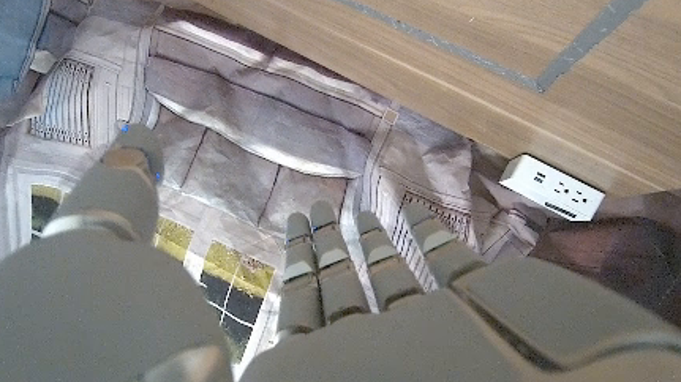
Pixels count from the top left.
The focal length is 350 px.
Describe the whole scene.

A grey robot hand reaches out over a creased fabric or sheet printed with what look like windows and shutters. A wooden surface with grey strips runs across the upper right, with a white power outlet unit at its edge.

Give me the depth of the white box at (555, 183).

Approx. 62.1cm.

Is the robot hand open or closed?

The hand is open, with its thumb spread away from the fingers.

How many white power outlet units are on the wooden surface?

One

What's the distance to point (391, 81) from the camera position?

Approx. 65.3cm.

